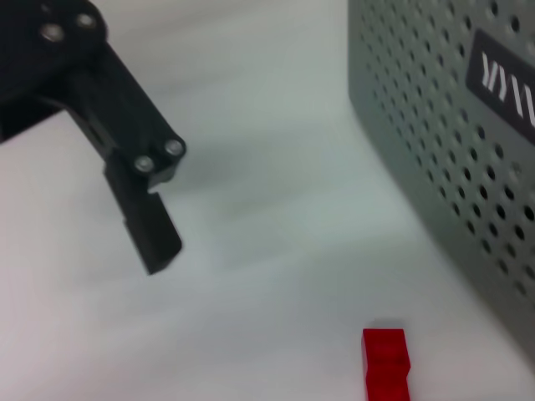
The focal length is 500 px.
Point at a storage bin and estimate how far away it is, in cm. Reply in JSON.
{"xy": [451, 134], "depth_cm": 19.9}
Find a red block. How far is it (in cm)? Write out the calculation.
Position in the image: (384, 363)
Edge pixels: (364, 364), (410, 364)
Apparent size = 410 - 364 = 46 px
True size ≈ 1.8 cm
Depth = focal length × true size / apparent size = 500 × 1.8 / 46 = 19.6 cm
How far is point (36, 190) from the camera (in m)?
0.296
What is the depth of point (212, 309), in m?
0.234
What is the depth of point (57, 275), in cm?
25.6
